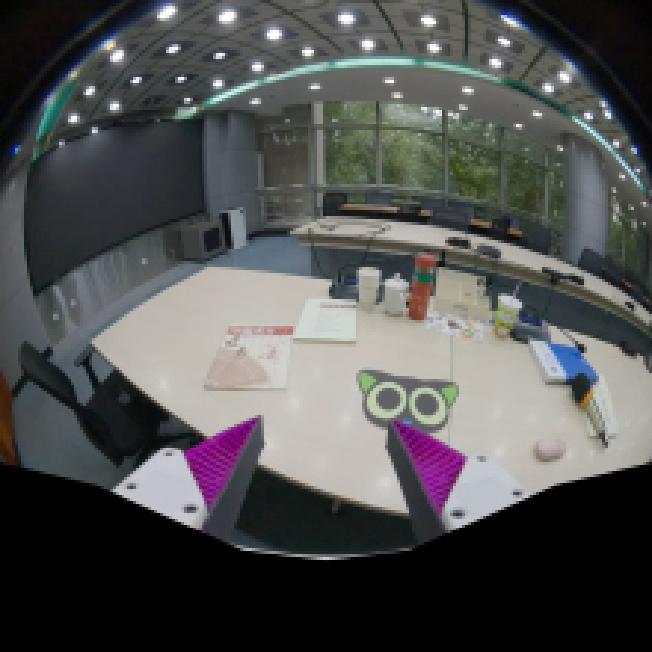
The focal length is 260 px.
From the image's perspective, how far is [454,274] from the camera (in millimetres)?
913

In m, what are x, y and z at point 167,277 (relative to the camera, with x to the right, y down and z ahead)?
(-2.643, -0.813, 3.687)

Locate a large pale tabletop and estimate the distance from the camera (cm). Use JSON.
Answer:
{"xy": [203, 345], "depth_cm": 74.2}

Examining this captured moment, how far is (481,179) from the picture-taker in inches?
150.97

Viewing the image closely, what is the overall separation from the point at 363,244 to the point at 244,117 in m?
4.551

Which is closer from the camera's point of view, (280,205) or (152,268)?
(152,268)

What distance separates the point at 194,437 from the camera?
1.200m

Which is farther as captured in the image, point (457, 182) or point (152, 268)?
point (457, 182)

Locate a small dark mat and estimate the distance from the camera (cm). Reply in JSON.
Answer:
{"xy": [407, 395], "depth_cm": 56.2}

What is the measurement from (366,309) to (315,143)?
16.401 feet

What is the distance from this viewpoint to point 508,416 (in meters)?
0.471

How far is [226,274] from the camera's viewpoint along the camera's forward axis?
1.270 meters

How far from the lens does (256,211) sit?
5.184 metres

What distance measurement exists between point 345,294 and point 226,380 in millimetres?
550

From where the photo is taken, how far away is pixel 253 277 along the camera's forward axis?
1.213m

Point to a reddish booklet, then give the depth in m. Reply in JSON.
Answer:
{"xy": [253, 357], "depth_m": 0.689}

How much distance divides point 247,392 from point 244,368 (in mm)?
84

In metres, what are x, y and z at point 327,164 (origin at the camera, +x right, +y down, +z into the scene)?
(0.030, -3.388, 4.689)

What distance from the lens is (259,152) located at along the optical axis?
4.651 m

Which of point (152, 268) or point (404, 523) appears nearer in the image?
point (404, 523)
